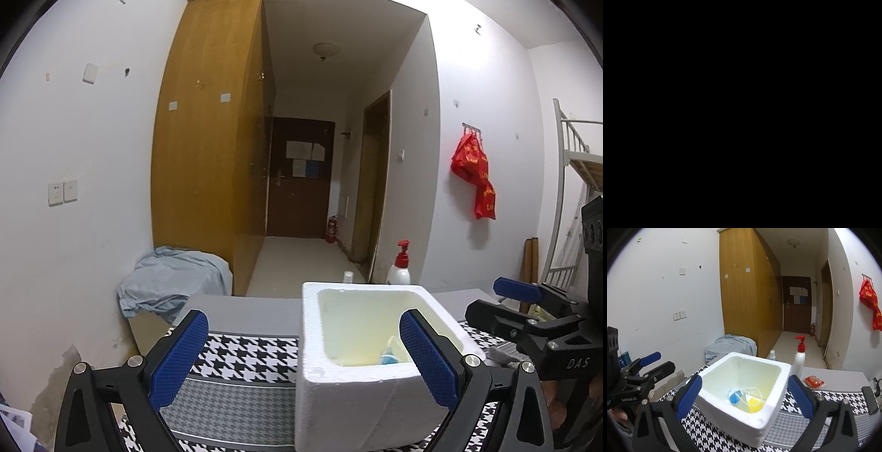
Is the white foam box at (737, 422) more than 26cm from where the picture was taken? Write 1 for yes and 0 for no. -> 0
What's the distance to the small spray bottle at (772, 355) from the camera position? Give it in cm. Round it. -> about 38cm
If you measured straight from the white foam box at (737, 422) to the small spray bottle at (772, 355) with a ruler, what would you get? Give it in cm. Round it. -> about 29cm
